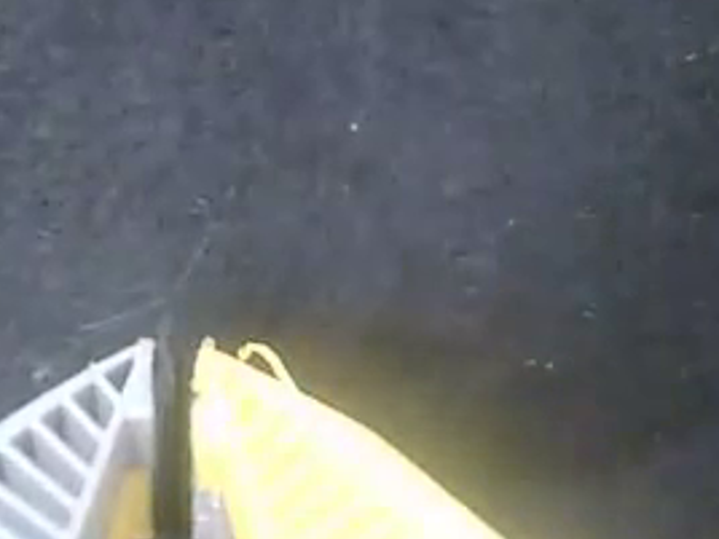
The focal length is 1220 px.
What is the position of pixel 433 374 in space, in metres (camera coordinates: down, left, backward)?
(0.013, -0.009, -0.153)

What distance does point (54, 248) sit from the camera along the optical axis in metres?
0.151

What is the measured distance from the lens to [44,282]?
151mm

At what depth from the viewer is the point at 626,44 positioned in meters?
0.152

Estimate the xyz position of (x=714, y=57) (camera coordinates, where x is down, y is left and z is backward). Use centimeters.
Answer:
(-2.6, -4.4, -15.3)

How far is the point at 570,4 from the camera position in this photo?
5.98 inches

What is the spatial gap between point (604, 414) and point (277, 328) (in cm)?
4.1

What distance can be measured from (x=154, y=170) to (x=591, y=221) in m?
0.055

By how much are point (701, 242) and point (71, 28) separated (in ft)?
0.272

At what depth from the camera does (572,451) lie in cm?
15.3

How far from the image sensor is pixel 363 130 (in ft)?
0.497

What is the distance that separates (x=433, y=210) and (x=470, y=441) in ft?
0.093

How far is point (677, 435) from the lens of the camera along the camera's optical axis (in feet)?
0.505

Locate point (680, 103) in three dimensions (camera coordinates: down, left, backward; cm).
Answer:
(-2.1, -4.0, -15.3)

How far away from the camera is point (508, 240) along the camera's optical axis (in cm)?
15.2

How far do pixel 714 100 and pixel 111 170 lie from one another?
76 millimetres

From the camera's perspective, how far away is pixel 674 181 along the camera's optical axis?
0.501 feet
